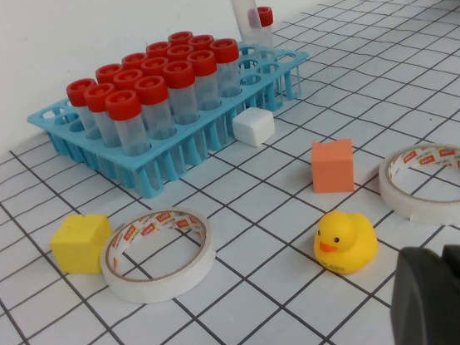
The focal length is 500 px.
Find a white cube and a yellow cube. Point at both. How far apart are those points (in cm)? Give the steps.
White cube: at (253, 126), depth ≈ 54.5 cm
Yellow cube: at (76, 244), depth ≈ 40.7 cm
Offset in the image plane ≈ 17.8 cm
Depth offset = 54.5 - 40.7 = 13.8 cm
Total distance = sqrt(offset in the image plane^2 + depth offset^2) = sqrt(17.8^2 + 13.8^2) = 22.5 cm
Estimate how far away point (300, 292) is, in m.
0.382
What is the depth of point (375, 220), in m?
0.439
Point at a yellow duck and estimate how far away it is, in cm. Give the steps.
Position in the image: (345, 244)
Edges: (315, 240), (377, 246)
Size in the image = sqrt((377 - 315)^2 + (246 - 240)^2) = 62 px
Physical size ≈ 4.9 cm
Distance from the camera = focal length * physical size / size in the image = 500 * 4.9 / 62 = 39.5 cm
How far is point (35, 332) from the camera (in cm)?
38.1
